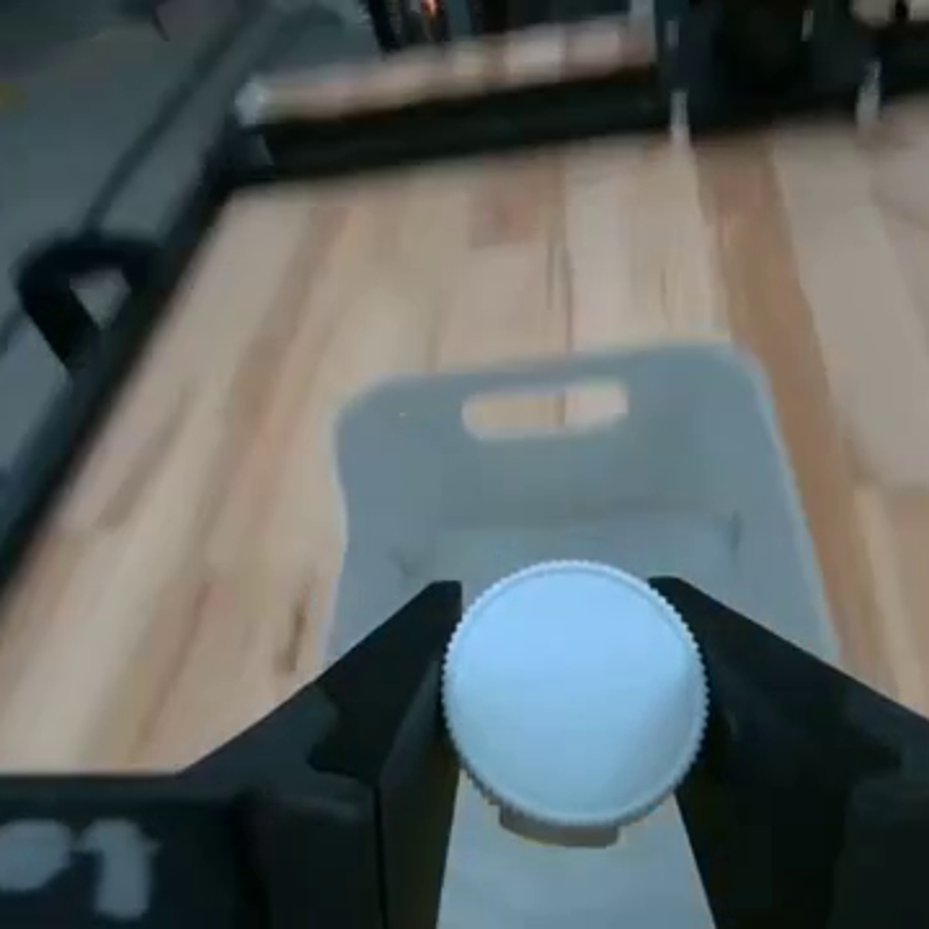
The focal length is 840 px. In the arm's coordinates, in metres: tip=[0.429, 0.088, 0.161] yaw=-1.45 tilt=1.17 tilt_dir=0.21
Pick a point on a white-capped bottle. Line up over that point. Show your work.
White-capped bottle: at (576, 703)
Spot straight below the gripper: below the picture
Gap right in the picture: about 0.002 m
Gap up in the picture: about -0.022 m (measured in the arm's xy plane; from this camera angle, the point appears above the landing spot)
Picture right, in the arm's axes = (cos(yaw), sin(yaw)) = (cos(-1.45), sin(-1.45)) = (0.121, -0.993)
Picture up, in the arm's axes = (-sin(yaw), cos(yaw)) = (0.993, 0.121)
Move = gap right * picture right + gap up * picture up = 0.002 * (0.121, -0.993) + (-0.022) * (0.993, 0.121) = (-0.022, -0.005) m
New position = tip + move = (0.429, 0.088) + (-0.022, -0.005) = (0.407, 0.083) m
Length of the move = sqrt((-0.022)^2 + (-0.005)^2) = 0.023 m
Lined up to begin with (within 0.02 m)? 0.023 >= 0.02, so no
